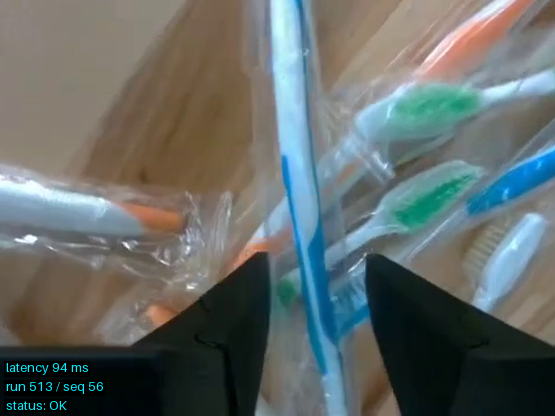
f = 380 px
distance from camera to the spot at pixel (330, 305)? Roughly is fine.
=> 9cm
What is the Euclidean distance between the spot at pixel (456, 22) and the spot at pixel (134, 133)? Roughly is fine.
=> 10cm
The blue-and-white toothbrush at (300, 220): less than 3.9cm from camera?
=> no
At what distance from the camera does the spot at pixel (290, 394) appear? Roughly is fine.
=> 14cm
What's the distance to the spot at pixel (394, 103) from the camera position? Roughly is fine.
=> 9cm
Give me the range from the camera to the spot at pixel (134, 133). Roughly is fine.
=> 10cm
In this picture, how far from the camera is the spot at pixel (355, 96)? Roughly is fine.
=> 11cm
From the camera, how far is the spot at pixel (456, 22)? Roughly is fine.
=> 10cm
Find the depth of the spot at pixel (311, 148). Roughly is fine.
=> 9cm
